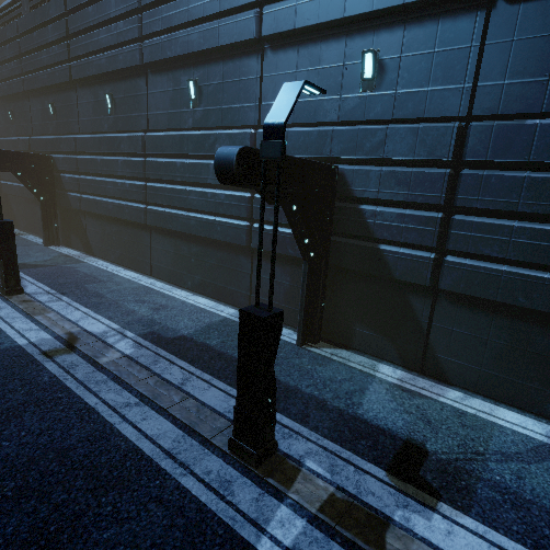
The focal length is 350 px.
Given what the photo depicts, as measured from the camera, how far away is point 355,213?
29.3 feet

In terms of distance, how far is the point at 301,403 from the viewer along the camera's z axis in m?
7.17

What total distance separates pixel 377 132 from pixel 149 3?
10.5 meters

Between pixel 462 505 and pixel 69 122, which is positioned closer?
pixel 462 505

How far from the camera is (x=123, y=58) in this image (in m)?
14.6

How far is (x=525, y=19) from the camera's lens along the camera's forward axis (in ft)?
20.8

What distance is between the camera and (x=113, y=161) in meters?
16.2

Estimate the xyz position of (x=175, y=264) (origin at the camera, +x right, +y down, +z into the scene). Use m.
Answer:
(-3.98, -0.41, 14.70)

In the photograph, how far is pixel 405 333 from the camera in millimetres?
8676

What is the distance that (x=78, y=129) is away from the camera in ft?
60.2

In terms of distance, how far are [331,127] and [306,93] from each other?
4.34 m

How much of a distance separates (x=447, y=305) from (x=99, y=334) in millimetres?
9126

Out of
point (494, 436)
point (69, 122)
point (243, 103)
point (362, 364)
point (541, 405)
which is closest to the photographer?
point (494, 436)

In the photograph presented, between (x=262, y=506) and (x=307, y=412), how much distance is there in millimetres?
2301

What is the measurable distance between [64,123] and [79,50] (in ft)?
13.0

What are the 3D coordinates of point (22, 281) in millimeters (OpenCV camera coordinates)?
(-9591, 250, 14290)

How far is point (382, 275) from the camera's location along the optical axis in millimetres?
8660

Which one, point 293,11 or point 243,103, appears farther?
point 243,103

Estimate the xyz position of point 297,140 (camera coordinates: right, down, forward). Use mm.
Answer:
(659, -3716, 9792)

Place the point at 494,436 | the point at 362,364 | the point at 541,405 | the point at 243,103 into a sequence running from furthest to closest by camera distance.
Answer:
the point at 243,103 → the point at 362,364 → the point at 541,405 → the point at 494,436

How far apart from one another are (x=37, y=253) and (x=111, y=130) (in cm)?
765

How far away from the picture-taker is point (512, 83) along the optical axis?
6594mm

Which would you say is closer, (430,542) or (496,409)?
(430,542)
